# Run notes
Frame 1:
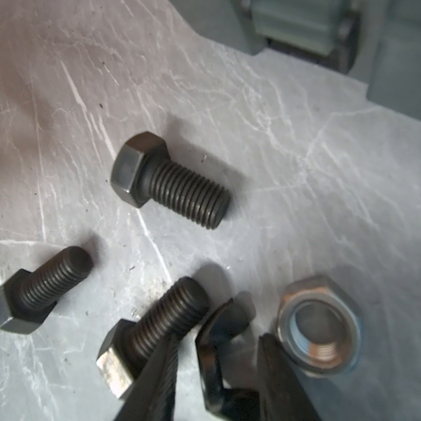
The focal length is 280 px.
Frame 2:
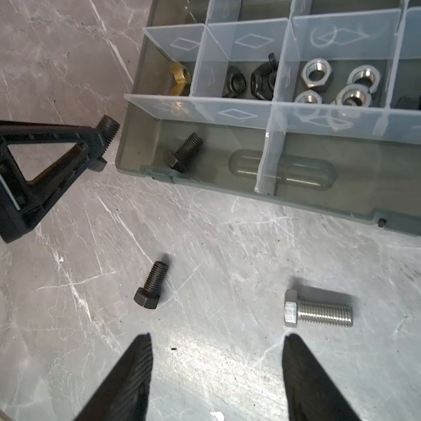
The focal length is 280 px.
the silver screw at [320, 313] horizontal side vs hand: Right
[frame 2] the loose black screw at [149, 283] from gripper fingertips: 0.193 m
